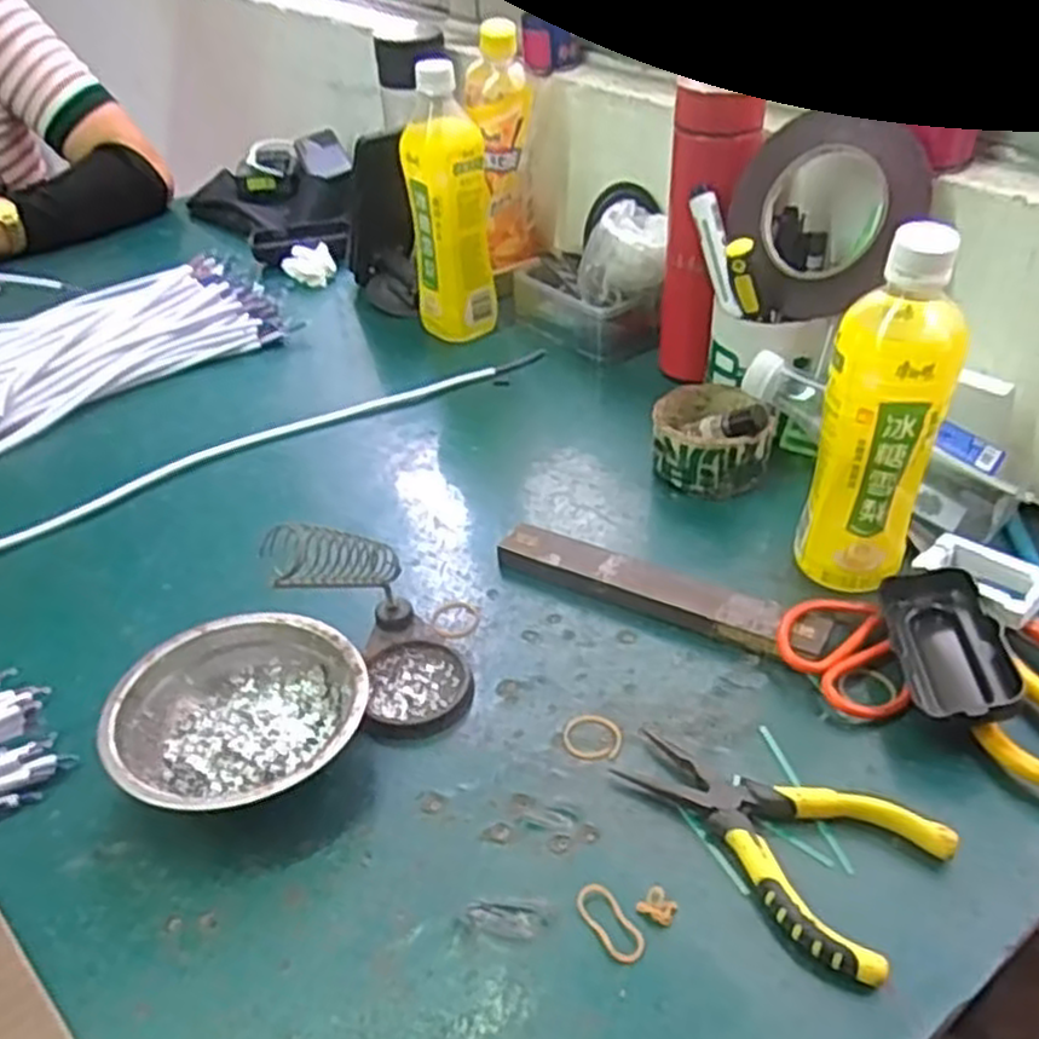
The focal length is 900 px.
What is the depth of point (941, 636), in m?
0.469
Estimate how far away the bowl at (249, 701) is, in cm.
46.6
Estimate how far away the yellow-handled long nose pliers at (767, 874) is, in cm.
41.8
